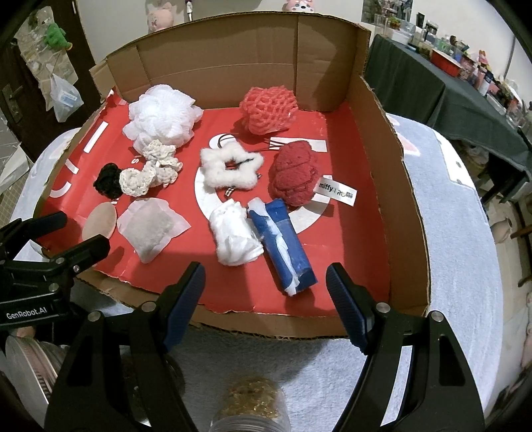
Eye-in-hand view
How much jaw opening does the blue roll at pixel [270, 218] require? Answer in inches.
1.0
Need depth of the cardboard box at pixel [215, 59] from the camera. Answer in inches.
7.9
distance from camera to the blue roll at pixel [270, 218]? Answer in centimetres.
15.4
